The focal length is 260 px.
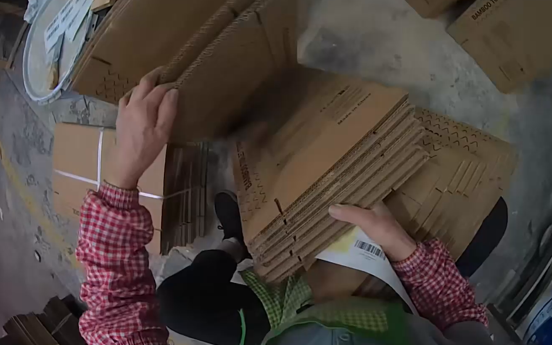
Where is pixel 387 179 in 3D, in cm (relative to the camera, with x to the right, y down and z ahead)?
(15.3, 0.8, 33.2)

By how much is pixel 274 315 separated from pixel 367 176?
1.082 feet

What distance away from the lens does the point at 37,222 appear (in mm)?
994

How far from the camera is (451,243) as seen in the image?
0.355 m

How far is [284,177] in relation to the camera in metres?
0.406

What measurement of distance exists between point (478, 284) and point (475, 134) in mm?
815

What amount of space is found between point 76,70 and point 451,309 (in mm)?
741

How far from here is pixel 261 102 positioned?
746mm

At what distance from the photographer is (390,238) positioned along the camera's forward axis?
31.9cm

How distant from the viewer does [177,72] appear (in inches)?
11.37

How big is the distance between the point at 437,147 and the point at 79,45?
686 millimetres

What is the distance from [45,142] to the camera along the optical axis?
0.897m

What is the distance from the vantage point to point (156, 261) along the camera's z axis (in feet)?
2.927

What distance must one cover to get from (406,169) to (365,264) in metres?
0.143

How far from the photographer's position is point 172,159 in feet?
2.045

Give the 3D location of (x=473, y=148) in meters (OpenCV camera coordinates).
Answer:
(0.357, -0.046, 0.365)

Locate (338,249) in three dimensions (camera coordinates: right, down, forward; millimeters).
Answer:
(90, 110, 354)
